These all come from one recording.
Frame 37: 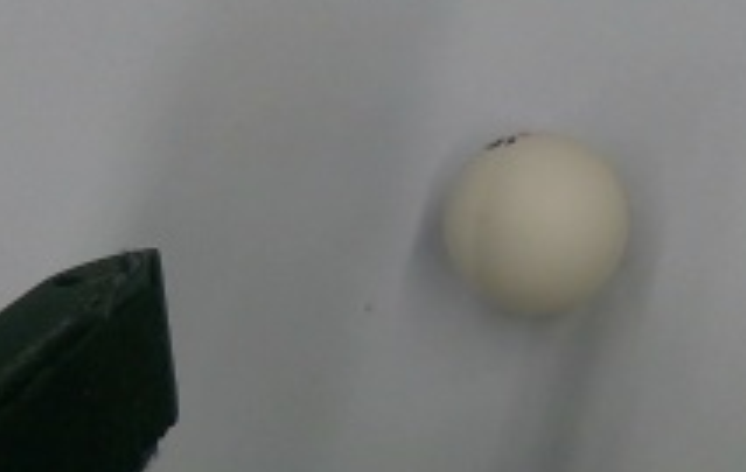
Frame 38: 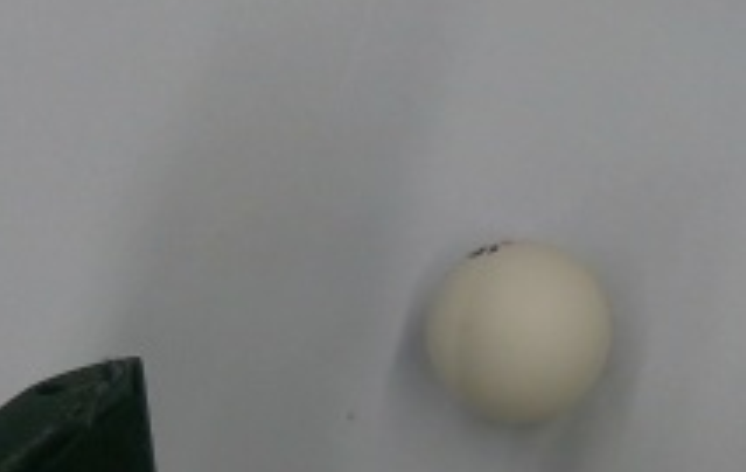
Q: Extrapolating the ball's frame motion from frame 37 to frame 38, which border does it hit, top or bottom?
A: Bottom
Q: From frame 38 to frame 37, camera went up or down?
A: Down
